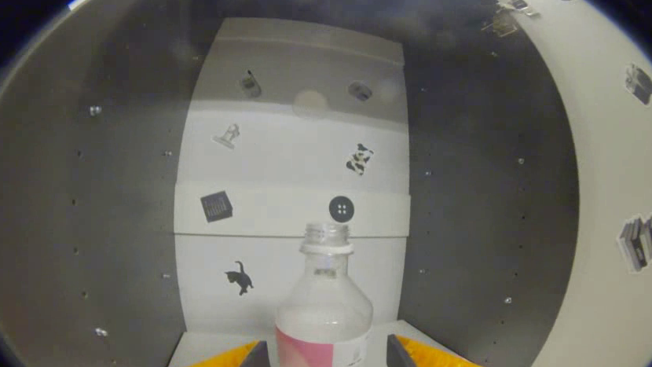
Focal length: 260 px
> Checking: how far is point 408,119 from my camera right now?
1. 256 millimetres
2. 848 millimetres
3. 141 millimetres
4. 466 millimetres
4
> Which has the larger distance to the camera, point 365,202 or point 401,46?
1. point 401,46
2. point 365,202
1
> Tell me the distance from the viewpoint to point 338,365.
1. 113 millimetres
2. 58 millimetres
1
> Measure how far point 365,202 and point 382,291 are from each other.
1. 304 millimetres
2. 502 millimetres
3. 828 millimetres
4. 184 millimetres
4
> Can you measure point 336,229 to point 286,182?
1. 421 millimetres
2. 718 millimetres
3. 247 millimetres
3
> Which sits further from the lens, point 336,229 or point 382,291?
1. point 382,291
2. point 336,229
1
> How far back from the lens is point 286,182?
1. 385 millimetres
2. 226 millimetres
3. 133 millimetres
1
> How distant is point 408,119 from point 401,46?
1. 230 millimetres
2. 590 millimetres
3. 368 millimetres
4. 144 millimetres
1
